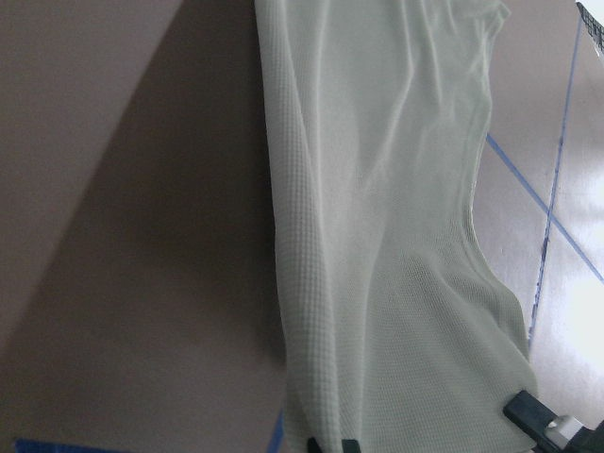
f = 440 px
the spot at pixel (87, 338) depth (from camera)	22.3 cm
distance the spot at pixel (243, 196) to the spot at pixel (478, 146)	32.2 cm
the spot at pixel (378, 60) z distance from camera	38.3 cm
